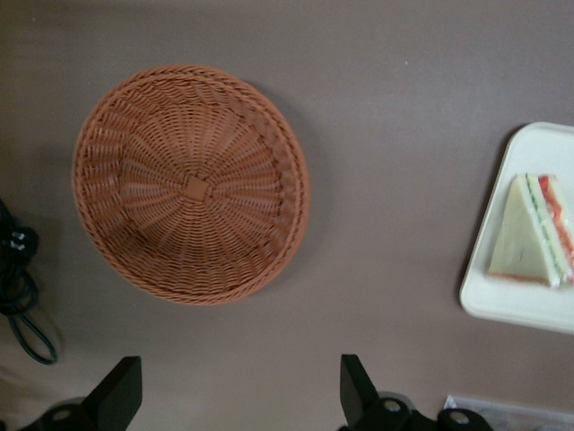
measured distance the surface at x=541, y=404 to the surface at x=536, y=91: 45.9 centimetres
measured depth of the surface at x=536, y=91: 41.7 centimetres
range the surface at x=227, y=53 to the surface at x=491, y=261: 44.1 centimetres
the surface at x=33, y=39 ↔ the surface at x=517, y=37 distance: 59.0 centimetres
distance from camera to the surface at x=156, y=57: 43.4 centimetres
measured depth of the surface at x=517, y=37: 40.4 centimetres
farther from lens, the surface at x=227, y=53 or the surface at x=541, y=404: the surface at x=541, y=404
